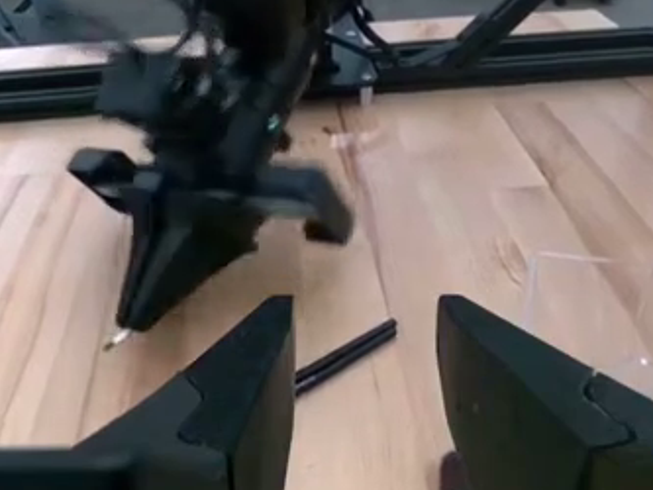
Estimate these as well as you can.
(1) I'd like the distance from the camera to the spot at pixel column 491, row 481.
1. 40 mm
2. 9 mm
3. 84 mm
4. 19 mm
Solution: 3
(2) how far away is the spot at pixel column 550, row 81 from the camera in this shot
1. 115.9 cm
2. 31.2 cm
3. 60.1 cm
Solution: 3
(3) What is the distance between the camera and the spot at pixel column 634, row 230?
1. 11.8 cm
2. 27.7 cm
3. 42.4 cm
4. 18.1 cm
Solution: 3
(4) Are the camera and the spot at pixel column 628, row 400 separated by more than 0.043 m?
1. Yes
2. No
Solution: 1
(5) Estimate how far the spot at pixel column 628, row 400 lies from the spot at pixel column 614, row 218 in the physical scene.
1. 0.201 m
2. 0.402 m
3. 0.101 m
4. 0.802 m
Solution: 2
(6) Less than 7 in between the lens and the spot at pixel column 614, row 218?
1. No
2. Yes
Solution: 1
